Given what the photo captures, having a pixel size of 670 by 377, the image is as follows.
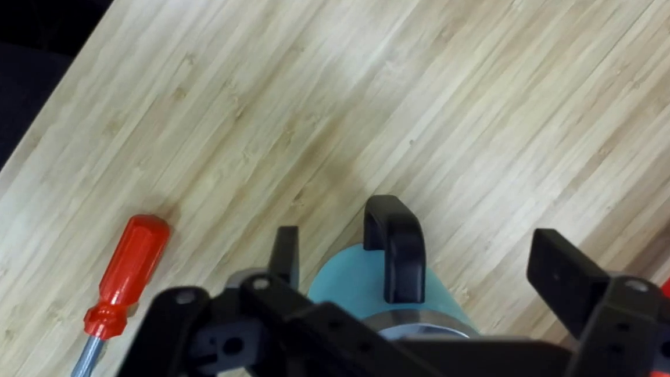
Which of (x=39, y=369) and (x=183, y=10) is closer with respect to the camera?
(x=183, y=10)

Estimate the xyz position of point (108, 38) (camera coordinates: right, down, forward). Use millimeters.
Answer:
(-134, -89, 256)

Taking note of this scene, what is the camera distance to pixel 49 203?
0.898ft

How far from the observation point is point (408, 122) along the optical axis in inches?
10.74

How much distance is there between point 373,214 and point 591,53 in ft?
0.591

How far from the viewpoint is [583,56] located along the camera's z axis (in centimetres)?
27.1

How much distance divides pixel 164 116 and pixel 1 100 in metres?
1.061

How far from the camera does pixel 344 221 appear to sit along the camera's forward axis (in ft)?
0.932

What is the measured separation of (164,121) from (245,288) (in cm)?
18.7

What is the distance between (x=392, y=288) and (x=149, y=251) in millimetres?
157

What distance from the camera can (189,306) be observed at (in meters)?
0.103

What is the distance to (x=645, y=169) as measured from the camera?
289 millimetres

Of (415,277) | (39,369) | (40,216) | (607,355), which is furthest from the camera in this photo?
(39,369)

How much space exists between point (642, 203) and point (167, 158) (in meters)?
0.321

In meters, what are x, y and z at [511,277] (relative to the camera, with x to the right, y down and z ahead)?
(0.125, 0.063, 0.300)

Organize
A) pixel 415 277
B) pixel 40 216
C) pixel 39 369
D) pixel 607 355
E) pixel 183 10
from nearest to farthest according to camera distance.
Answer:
pixel 607 355, pixel 415 277, pixel 183 10, pixel 40 216, pixel 39 369

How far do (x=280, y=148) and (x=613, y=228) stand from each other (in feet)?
0.778

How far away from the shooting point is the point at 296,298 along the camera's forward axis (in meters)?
0.109

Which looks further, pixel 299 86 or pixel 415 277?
pixel 299 86

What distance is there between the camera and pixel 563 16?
265 mm

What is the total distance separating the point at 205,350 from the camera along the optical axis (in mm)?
110

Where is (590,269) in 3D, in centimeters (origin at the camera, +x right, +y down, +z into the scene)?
(7.6, 2.4, 12.7)

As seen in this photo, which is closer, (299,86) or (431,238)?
(299,86)
